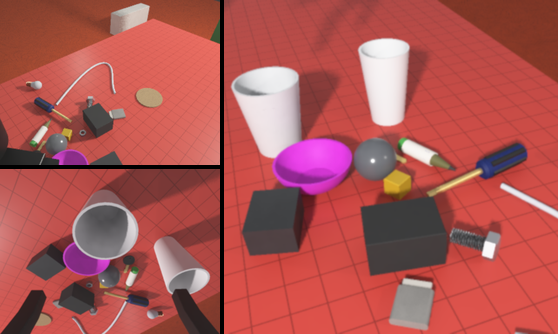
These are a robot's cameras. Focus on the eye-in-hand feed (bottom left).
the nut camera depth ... 37 cm
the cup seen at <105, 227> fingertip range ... 16 cm
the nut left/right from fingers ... left: 5 cm
